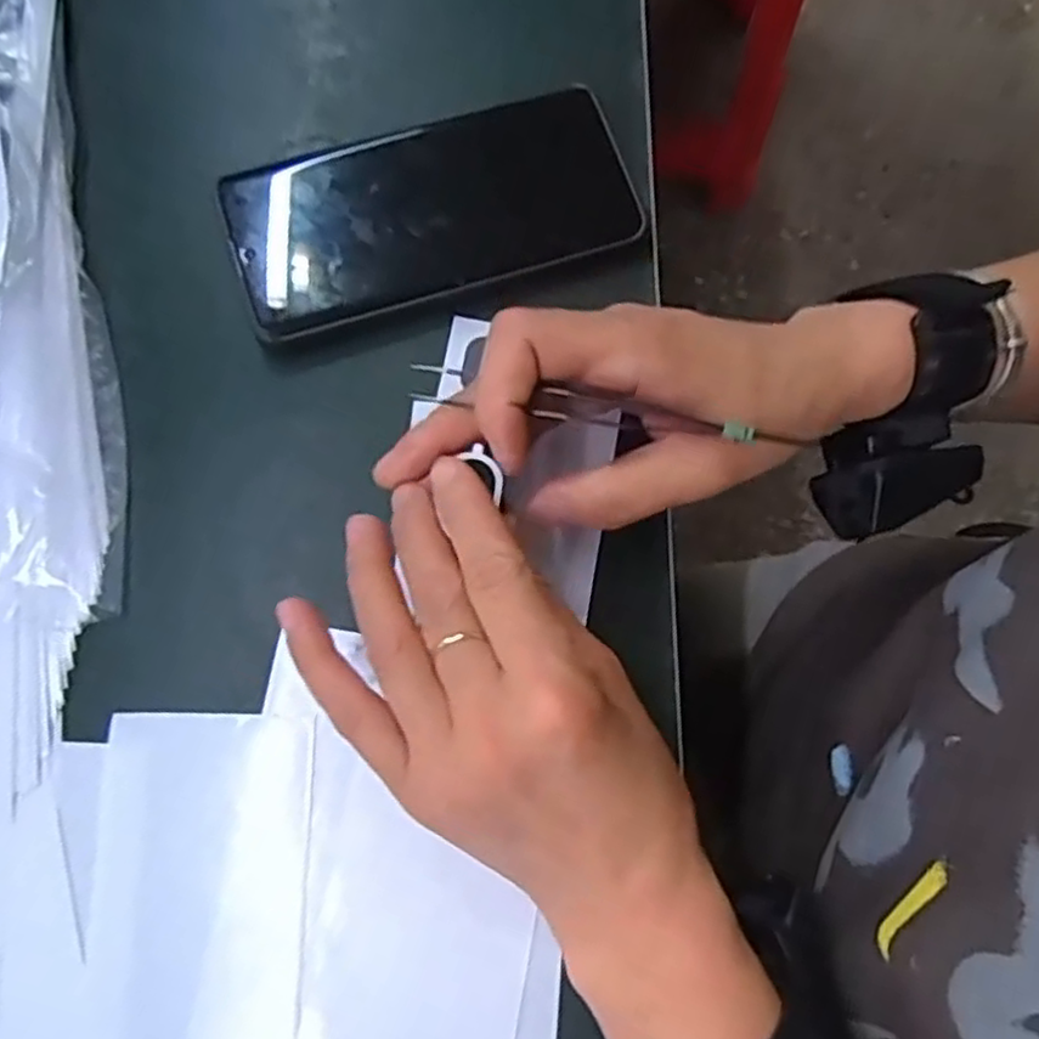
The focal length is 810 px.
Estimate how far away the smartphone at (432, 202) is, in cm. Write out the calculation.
Opposite edges: (237, 268), (624, 165)
Physical span across the line of sight ≈ 16.1 cm
Apparent span = √((624 − 237)² + (268 − 165)²) = 400 px
Distance = focal length × physical span ÷ apparent span = 810 × 16.1 ÷ 400 = 32.6 cm
